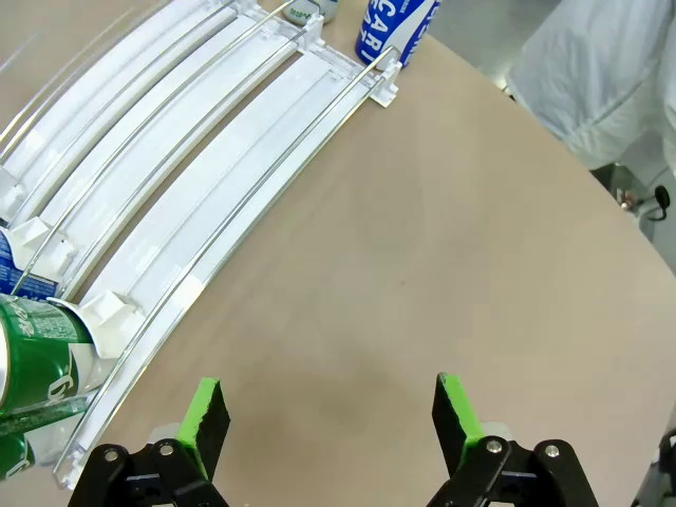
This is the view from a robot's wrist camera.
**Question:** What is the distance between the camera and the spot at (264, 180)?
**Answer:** approx. 25.8 centimeters

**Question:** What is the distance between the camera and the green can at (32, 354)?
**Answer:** approx. 11.6 centimeters

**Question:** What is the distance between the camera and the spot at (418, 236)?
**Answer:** approx. 27.9 centimeters

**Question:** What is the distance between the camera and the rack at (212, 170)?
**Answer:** approx. 25.4 centimeters

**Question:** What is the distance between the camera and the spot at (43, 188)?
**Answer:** approx. 22.9 centimeters

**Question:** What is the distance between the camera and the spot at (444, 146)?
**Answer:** approx. 29.9 centimeters

